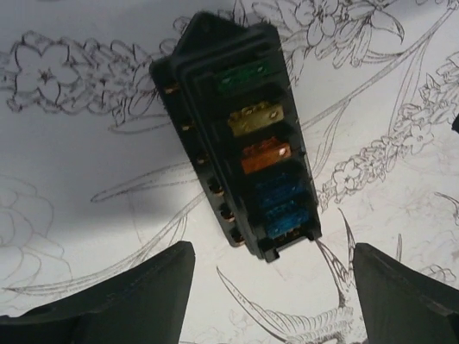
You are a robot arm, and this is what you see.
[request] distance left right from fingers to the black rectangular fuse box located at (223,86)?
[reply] Left: 1.2 cm.
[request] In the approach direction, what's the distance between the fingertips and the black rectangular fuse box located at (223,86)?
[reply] ~2.3 cm.
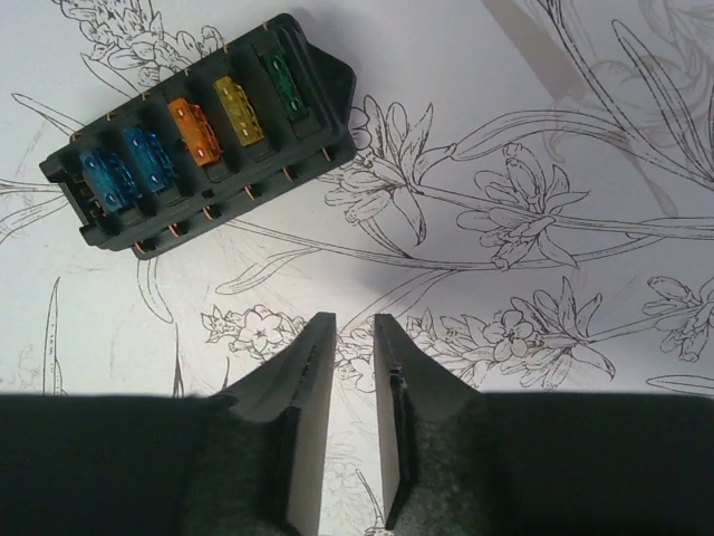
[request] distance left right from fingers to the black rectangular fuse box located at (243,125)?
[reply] Left: 2.8 cm.
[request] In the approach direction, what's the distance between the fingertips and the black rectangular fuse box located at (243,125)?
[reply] ~3.0 cm.
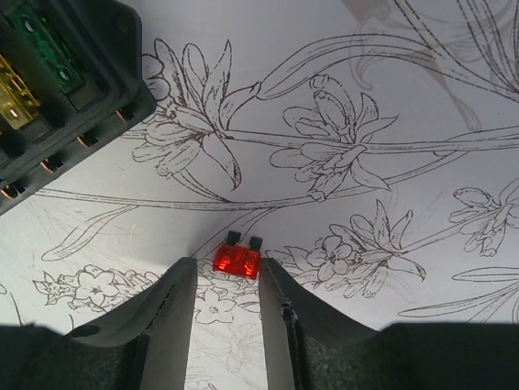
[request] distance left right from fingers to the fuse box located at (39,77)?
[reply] Left: 4.3 cm.
